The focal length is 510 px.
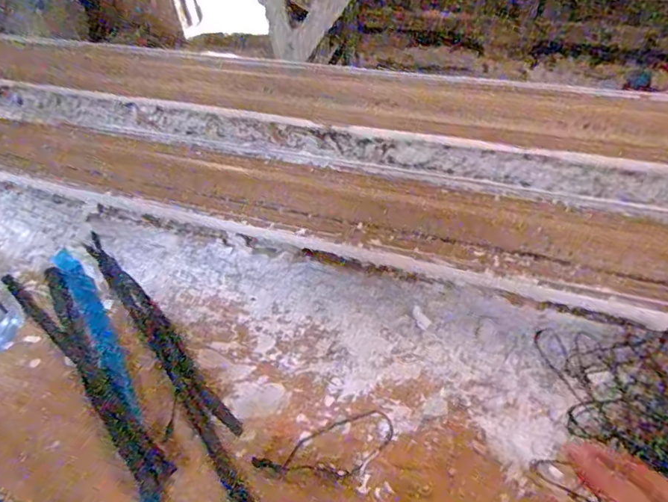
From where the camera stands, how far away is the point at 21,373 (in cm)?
46.4

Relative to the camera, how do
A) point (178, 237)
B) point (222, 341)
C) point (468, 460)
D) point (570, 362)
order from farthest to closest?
1. point (178, 237)
2. point (222, 341)
3. point (570, 362)
4. point (468, 460)

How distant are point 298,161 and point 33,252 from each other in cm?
32.1

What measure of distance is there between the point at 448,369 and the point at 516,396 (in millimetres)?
56

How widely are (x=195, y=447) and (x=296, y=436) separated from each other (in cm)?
7.9

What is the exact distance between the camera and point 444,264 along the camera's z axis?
17.76 inches

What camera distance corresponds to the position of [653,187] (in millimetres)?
520

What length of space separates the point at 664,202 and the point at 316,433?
416 mm

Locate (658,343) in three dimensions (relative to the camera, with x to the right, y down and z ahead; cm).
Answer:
(26.2, 7.4, 42.0)

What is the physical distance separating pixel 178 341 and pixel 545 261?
0.336 meters

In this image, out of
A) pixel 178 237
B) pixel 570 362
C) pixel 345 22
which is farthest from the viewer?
pixel 345 22

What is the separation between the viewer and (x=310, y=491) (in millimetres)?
374

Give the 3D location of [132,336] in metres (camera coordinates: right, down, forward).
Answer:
(-0.192, 0.081, 0.483)

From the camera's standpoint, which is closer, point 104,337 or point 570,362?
point 570,362

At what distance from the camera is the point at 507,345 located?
0.440 metres

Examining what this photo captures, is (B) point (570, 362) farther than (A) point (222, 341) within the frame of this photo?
No

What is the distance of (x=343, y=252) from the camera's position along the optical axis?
1.566ft

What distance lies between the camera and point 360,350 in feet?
1.468

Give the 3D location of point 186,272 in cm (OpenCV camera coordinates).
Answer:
(-15.4, 2.2, 53.0)

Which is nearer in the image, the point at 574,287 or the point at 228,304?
the point at 574,287

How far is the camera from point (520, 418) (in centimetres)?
39.7

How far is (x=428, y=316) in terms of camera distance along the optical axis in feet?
1.506

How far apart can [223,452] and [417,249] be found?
9.24 inches
